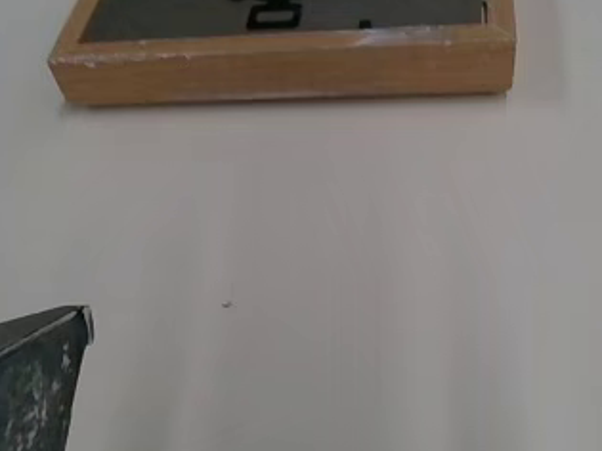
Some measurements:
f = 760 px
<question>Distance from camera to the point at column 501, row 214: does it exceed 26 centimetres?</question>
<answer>no</answer>
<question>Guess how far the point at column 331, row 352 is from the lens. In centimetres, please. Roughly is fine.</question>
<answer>19 centimetres</answer>
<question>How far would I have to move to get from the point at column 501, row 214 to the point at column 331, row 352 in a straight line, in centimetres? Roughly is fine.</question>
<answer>6 centimetres</answer>
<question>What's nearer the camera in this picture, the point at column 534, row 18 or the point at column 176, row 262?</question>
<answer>the point at column 176, row 262</answer>
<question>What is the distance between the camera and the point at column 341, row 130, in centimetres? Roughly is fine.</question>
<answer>24 centimetres</answer>
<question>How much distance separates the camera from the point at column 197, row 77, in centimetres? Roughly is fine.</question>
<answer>24 centimetres</answer>
